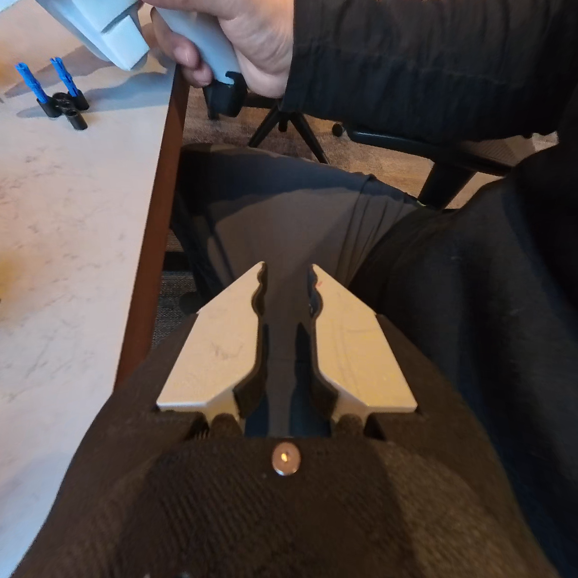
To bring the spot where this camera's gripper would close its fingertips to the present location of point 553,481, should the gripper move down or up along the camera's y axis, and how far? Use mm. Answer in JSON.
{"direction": "down", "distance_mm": 93}

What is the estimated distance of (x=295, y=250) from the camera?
24.5 cm

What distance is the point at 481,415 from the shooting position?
0.121 m

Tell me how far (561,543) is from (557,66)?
305 millimetres

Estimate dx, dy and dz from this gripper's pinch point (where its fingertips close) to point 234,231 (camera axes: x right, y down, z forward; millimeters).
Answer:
(-55, -43, 92)

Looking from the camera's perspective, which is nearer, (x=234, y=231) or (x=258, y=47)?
(x=258, y=47)

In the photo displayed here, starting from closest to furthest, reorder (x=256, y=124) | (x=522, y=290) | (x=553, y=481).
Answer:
(x=553, y=481) → (x=522, y=290) → (x=256, y=124)

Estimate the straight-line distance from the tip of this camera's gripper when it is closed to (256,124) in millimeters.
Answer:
1264

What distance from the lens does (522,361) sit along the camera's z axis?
0.112 meters

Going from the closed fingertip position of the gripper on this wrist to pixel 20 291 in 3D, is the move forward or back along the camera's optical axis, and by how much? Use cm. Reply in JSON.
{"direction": "back", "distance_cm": 4.7}

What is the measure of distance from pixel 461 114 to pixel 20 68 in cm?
30.9

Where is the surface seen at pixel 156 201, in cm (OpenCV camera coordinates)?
(-7.7, -5.1, 14.1)

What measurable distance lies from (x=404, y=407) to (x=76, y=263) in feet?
0.480

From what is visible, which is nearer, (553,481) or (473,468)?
(473,468)

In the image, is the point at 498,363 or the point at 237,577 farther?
the point at 498,363

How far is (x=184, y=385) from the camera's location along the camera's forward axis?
68 millimetres

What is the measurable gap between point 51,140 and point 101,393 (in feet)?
0.485

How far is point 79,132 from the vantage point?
0.144 meters

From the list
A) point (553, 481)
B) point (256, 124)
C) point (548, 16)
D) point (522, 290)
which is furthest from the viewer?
point (256, 124)

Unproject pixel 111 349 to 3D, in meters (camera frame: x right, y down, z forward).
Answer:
(-0.075, 0.025, 0.102)

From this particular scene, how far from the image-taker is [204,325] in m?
0.088

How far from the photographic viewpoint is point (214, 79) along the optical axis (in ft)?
0.632

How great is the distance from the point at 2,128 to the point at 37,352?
0.136 m

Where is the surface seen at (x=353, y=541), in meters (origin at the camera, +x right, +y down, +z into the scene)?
(0.011, 0.041, 0.040)

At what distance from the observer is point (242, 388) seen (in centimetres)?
6.8

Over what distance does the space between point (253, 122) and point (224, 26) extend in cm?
119.0

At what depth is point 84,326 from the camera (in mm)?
104
